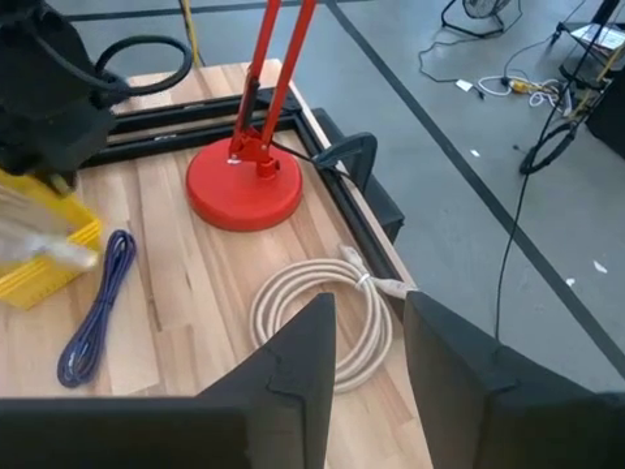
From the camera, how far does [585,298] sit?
1.514 m

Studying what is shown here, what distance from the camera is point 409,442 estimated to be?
392 mm

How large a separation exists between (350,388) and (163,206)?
0.312 metres

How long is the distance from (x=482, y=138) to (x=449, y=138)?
17.1 centimetres

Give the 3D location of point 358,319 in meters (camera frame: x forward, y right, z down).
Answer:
(0.464, 0.051, 0.094)

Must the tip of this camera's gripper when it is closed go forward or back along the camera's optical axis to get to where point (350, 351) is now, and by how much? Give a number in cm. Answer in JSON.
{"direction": "forward", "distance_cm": 33.4}

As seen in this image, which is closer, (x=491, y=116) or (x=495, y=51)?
(x=491, y=116)

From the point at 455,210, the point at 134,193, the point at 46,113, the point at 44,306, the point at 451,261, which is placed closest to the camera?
the point at 46,113

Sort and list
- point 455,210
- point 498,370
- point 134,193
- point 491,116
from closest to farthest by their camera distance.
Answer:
1. point 498,370
2. point 134,193
3. point 455,210
4. point 491,116

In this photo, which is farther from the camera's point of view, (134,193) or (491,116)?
(491,116)

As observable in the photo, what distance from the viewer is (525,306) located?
147.2 centimetres

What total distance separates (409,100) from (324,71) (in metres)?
0.471

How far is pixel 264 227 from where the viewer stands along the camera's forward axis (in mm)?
520

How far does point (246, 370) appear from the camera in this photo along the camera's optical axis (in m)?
0.065

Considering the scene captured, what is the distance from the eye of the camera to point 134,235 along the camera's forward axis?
502 mm

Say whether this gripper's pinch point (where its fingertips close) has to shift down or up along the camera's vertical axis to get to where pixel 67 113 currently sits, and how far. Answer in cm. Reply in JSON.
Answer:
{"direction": "up", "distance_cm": 10.9}

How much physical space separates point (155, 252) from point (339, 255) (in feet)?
0.696

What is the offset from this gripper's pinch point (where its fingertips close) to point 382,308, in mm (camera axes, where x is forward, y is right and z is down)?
(344, 59, 60)

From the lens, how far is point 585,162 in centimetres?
198.7

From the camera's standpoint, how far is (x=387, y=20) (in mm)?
2609

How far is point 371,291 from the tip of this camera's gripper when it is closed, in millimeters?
351

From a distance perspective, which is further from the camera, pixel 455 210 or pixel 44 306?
pixel 455 210

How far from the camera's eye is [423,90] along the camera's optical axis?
2205mm

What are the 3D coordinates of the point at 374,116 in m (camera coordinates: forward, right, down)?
(2.029, 0.301, -0.568)

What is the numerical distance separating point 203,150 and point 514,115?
2.066 m

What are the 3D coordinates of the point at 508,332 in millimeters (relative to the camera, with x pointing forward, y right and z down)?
(1407, 671, 337)

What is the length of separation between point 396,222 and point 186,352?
2.262 ft
